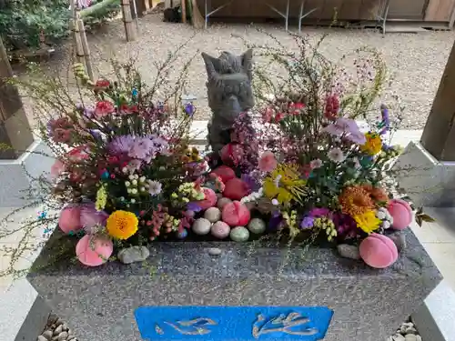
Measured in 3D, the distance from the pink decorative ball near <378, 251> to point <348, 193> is 0.17 meters.
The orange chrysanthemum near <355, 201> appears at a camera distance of 1.47 meters.
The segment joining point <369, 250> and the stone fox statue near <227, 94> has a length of 0.61 meters.
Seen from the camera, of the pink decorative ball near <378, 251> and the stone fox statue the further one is the stone fox statue.
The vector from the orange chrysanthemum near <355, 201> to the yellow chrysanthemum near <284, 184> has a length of 0.19 meters.
